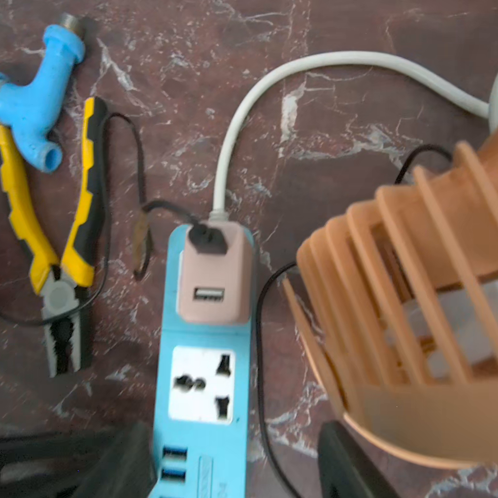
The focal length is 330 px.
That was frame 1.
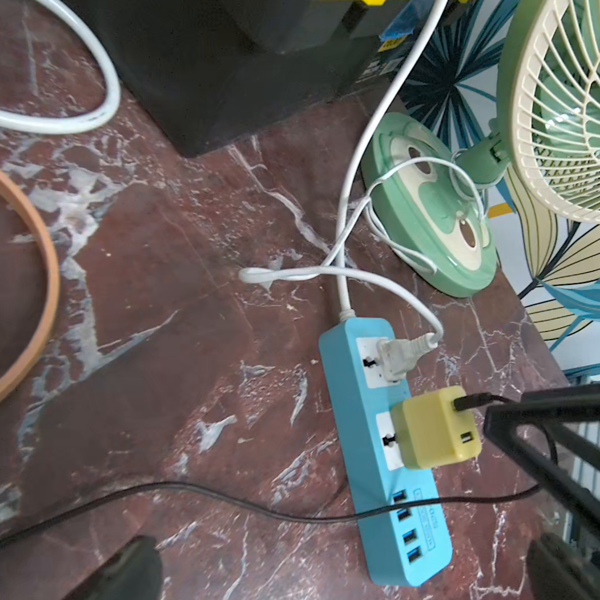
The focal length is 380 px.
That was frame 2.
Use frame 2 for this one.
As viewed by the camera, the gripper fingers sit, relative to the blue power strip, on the left.
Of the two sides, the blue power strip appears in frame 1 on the left.
